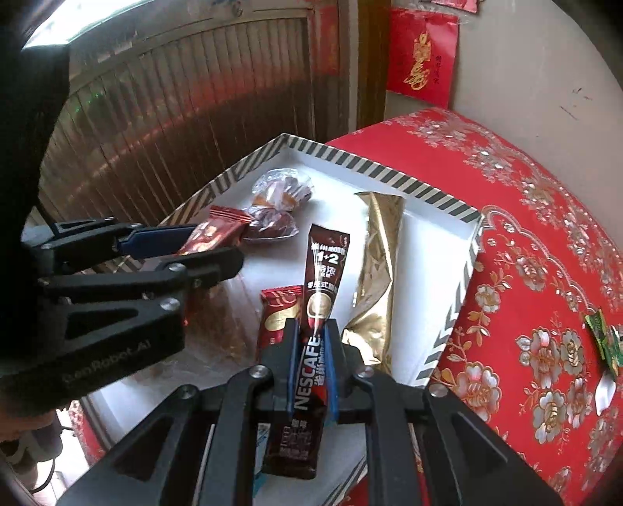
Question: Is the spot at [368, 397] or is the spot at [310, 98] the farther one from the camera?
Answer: spot at [310, 98]

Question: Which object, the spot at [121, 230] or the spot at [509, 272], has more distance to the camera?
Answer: spot at [509, 272]

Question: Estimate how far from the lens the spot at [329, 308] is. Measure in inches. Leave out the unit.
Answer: 4.8

